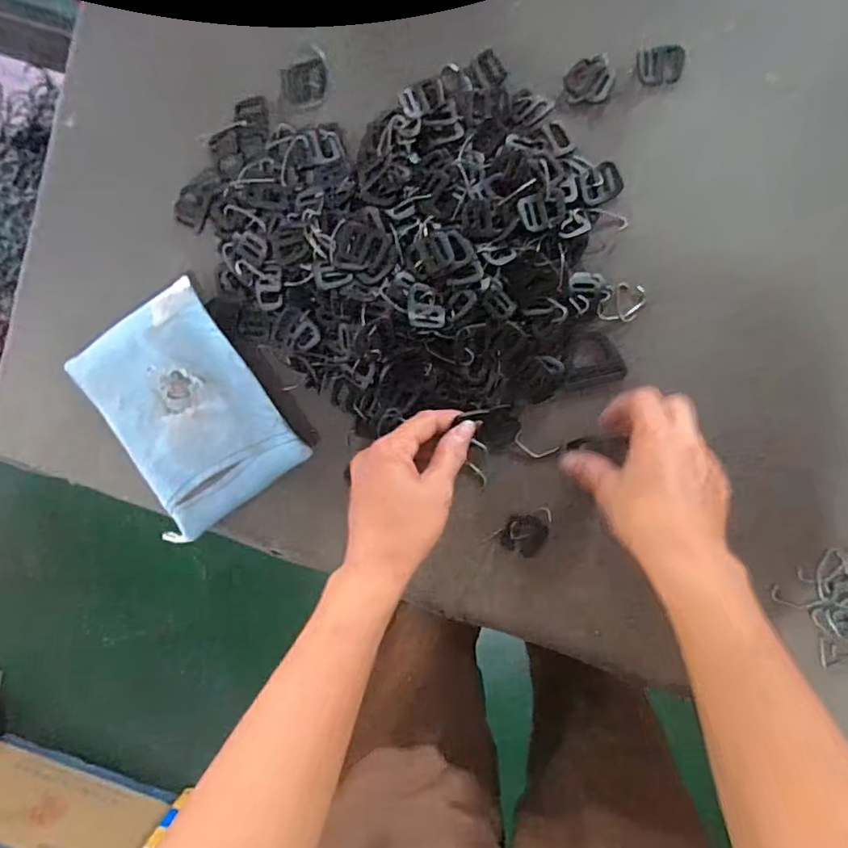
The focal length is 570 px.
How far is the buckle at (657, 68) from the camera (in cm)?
39.5
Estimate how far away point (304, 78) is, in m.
0.409
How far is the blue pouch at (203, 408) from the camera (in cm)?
43.2
